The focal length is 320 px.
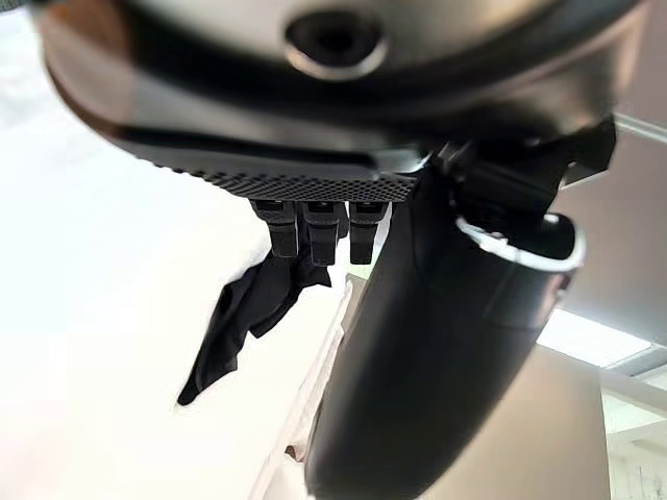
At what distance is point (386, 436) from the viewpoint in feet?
0.223

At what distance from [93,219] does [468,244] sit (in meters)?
0.254

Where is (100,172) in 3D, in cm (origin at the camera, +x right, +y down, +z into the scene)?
(-18.0, -6.6, 22.9)

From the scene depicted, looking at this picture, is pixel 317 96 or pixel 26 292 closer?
pixel 317 96

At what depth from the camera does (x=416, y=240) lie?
0.056 m

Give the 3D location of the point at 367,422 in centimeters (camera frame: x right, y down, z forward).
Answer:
(0.4, 3.4, 6.8)

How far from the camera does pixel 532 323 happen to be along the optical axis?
0.054 metres

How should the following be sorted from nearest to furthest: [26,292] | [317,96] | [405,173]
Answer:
[317,96]
[405,173]
[26,292]

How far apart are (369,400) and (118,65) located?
7.1 centimetres

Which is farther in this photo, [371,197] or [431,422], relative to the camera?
[371,197]

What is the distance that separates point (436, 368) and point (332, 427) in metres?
0.031

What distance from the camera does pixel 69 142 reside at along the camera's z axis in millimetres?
229

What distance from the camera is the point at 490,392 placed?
6.0 centimetres

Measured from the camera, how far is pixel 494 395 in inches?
2.40

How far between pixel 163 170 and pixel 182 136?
235 mm

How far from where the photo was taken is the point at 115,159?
0.238m

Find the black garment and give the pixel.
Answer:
(245, 318)

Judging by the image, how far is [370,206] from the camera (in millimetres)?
130
